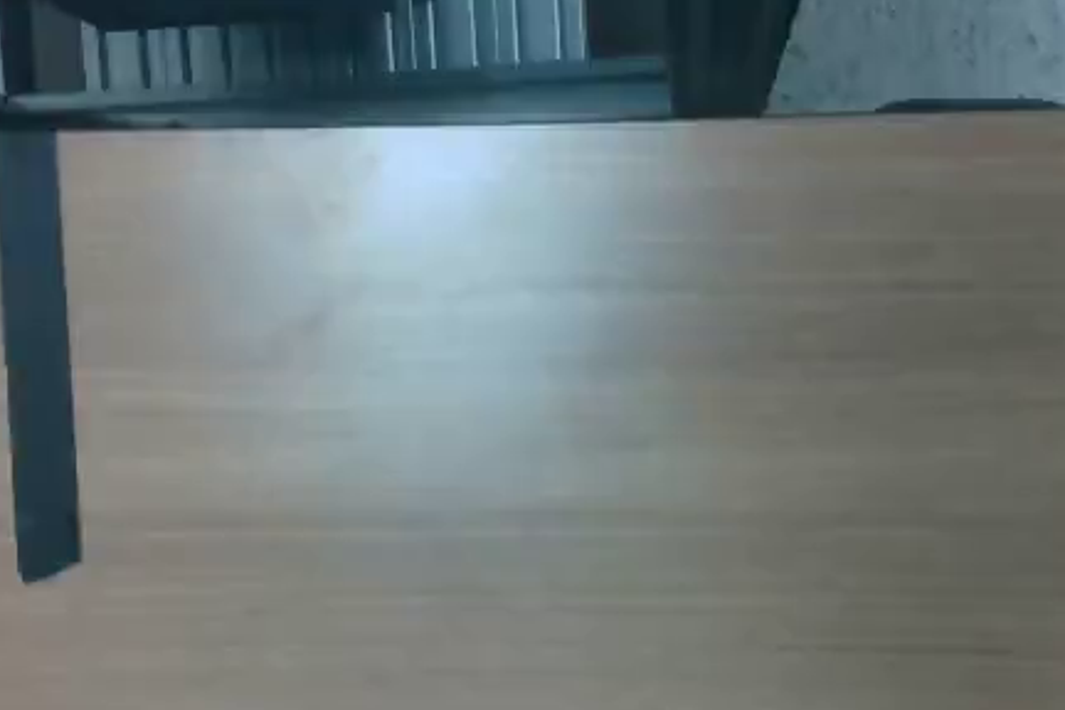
real length of the dark strip at [38, 353]? Round it. Answer: Approx. 16 centimeters.
What's the z-distance of the dark strip at [38, 353] from the camera? Round it. Answer: Approx. 53 centimeters.
